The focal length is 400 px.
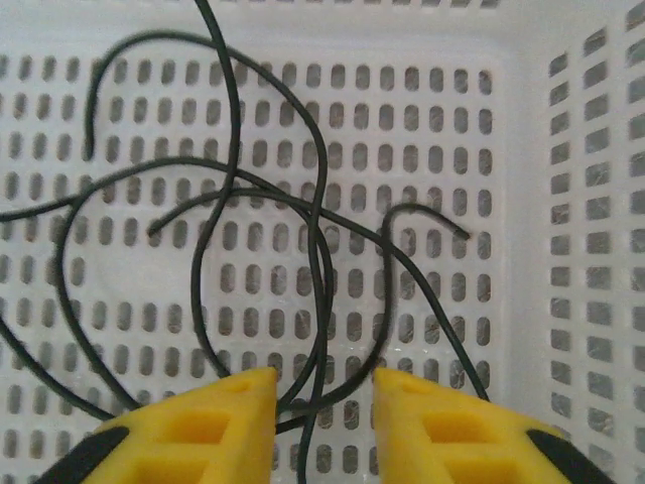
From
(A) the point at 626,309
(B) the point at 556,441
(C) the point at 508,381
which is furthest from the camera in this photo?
(C) the point at 508,381

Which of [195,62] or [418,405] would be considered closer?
[418,405]

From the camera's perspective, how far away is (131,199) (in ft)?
0.488

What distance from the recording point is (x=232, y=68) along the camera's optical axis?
0.151 m

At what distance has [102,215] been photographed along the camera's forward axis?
148 millimetres

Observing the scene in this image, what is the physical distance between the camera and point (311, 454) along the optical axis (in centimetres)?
14.2

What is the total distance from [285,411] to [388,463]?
0.218 ft

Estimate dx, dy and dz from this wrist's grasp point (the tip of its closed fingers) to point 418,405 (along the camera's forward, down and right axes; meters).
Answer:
(-0.022, -0.005, 0.016)

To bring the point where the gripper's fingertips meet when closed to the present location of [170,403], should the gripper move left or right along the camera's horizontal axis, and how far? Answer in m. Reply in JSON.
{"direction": "left", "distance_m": 0.029}

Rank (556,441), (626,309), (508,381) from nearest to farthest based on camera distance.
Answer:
(556,441), (626,309), (508,381)

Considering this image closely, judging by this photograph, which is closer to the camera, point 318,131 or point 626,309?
point 626,309

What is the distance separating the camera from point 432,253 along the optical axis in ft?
0.481

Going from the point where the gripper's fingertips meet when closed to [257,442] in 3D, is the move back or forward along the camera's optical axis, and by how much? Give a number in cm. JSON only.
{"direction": "back", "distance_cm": 2.6}

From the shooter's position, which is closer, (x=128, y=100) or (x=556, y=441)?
(x=556, y=441)

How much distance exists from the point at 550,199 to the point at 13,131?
0.200m

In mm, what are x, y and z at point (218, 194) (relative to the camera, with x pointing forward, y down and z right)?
(145, -16, -40)

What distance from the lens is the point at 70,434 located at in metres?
0.143

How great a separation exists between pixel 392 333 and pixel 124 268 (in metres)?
0.103

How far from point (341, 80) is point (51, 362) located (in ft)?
0.499

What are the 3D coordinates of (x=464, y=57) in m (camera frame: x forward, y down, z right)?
(0.150, -0.069, 0.053)

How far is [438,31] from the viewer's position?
0.482ft

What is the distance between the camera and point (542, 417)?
0.130m

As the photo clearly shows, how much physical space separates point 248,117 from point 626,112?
0.121 metres

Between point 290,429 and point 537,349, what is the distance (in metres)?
0.089

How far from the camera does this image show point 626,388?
0.104 metres

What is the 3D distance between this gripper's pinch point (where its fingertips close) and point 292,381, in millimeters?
54

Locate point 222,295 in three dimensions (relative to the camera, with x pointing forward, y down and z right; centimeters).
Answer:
(14.6, 2.1, -3.9)
